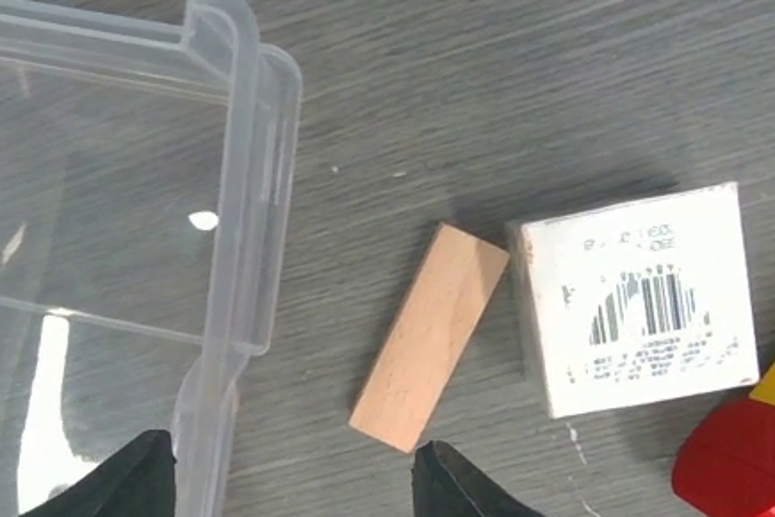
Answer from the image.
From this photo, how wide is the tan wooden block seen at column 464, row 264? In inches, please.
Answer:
Best guess: 1 inch.
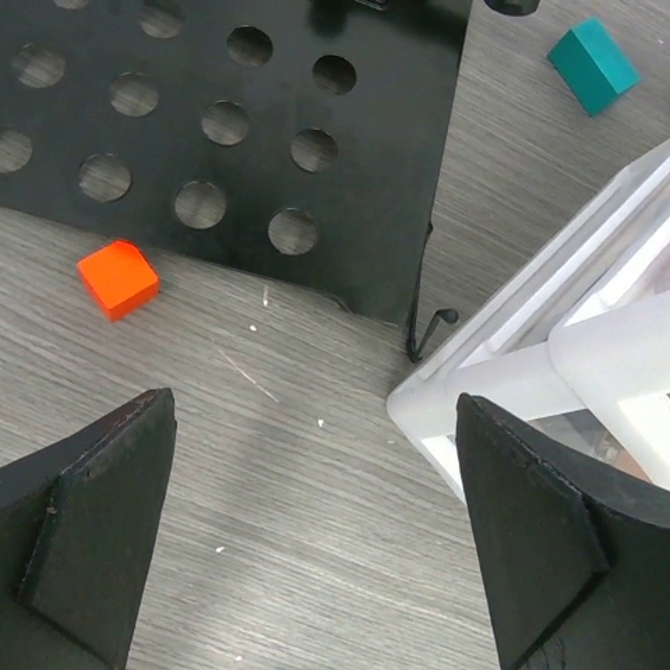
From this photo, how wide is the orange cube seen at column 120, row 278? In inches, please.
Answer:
Best guess: 1 inch.
